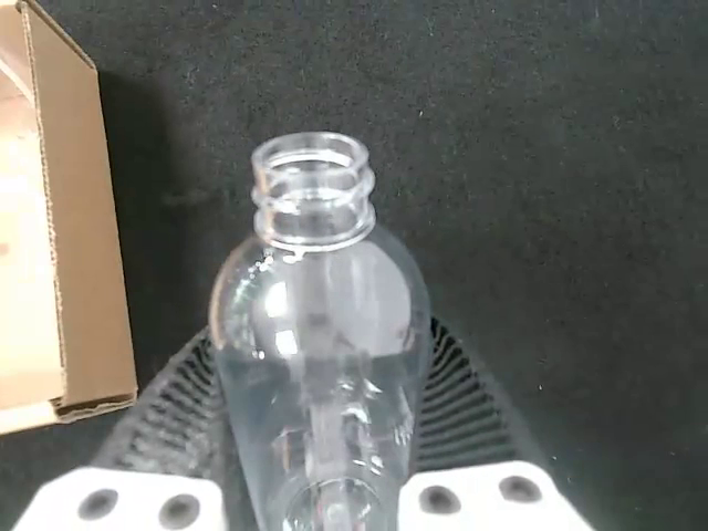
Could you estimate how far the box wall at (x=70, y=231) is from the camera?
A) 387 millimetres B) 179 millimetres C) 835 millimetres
B
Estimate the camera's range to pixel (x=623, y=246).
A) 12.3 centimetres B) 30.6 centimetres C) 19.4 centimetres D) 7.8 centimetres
C
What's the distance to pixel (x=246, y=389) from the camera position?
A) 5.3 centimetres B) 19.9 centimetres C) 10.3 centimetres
C
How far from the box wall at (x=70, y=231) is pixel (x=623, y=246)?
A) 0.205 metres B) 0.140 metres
A
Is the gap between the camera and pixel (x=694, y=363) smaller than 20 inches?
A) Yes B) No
A
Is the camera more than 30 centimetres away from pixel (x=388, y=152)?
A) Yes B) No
B
